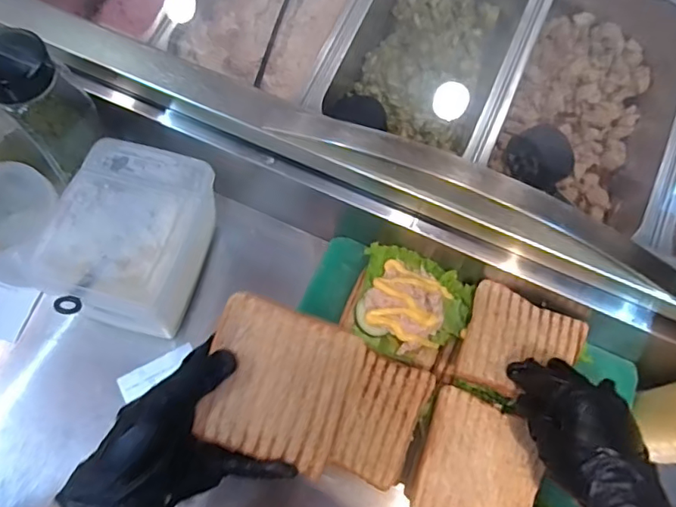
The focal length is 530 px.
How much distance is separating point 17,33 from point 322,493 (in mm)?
472

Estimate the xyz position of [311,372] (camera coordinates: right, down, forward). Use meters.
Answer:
(-0.019, 0.083, 0.370)

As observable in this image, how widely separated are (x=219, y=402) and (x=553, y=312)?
322mm

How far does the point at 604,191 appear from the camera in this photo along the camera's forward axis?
587 mm

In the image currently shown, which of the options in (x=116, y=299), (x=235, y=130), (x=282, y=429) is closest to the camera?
(x=282, y=429)

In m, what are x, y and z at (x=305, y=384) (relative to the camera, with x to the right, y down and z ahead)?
(-0.023, 0.090, 0.364)

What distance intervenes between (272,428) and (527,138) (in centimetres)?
44.8

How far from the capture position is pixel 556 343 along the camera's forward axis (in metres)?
0.493

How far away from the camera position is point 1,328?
0.510 meters

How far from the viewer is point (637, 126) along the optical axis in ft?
2.011

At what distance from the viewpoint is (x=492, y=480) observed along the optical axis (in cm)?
44.8

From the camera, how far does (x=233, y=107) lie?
49.2cm

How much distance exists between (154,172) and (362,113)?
8.47 inches

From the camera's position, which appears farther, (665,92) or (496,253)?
(665,92)

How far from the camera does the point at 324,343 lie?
0.381 m

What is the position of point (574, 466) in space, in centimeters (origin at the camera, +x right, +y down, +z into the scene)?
(16.1, 14.6, 37.6)

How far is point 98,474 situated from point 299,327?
0.158 meters

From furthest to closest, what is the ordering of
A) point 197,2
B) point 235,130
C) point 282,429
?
point 197,2
point 235,130
point 282,429

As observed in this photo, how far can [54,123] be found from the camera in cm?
48.9

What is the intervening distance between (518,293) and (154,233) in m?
0.341

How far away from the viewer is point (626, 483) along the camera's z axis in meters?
0.352

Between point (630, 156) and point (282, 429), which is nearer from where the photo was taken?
point (282, 429)

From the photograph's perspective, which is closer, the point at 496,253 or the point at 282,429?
the point at 282,429
